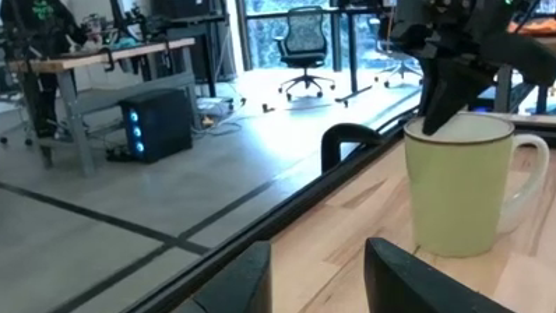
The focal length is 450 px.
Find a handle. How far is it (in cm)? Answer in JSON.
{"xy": [510, 215], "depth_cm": 46.7}
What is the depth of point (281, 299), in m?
0.397
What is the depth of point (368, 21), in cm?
490.1
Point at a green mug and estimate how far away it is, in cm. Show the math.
Position in the image: (457, 159)
Opposite edges: (473, 113), (487, 250)
Apparent size = sqrt((487 - 473)^2 + (250 - 113)^2) = 138 px
Real size: about 13.3 cm
Depth = focal length * real size / apparent size = 450 * 13.3 / 138 = 43.4 cm
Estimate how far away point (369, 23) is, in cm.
489.9
